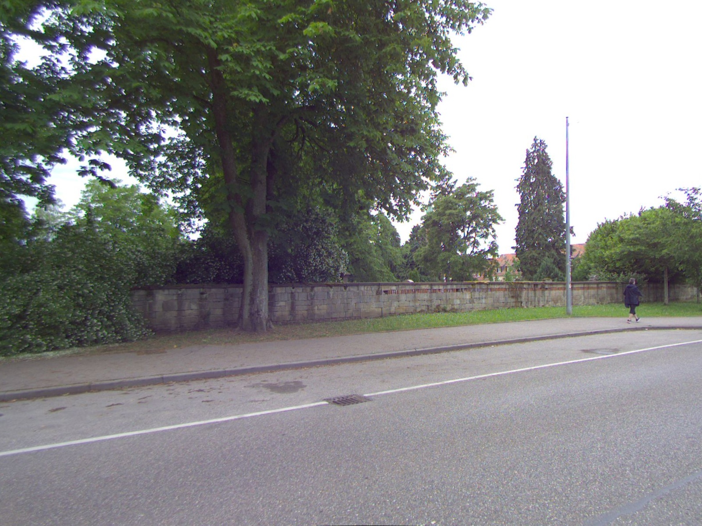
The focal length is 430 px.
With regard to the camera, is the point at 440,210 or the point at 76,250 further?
the point at 440,210

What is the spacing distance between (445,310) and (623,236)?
14.4 m

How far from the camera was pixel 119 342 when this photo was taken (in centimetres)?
1045

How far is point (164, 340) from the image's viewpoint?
1059cm

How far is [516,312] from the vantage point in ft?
55.8

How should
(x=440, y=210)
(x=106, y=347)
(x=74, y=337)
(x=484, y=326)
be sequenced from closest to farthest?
(x=106, y=347), (x=74, y=337), (x=484, y=326), (x=440, y=210)

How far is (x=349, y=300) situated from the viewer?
16.0m

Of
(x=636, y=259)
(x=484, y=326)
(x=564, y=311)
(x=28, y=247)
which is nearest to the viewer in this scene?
(x=28, y=247)

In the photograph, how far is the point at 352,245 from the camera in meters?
39.6

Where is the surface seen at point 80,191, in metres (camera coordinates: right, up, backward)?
(-31.61, 8.05, -52.22)

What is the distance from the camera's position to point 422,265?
193 feet

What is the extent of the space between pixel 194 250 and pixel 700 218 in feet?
76.7

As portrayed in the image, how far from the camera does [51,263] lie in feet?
32.6

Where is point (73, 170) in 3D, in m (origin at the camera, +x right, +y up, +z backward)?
(-6.54, 2.10, -10.56)

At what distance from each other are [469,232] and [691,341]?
5195 cm

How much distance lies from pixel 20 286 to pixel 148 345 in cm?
274

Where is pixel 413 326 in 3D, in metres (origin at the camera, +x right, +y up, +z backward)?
(1.95, -1.91, -13.33)

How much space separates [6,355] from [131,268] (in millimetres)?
4684

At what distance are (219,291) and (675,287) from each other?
1329 inches

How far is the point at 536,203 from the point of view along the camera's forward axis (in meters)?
53.5

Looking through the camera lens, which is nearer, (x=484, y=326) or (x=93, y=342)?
(x=93, y=342)

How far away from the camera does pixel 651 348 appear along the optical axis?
9491 mm

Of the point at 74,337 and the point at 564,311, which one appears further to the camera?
the point at 564,311
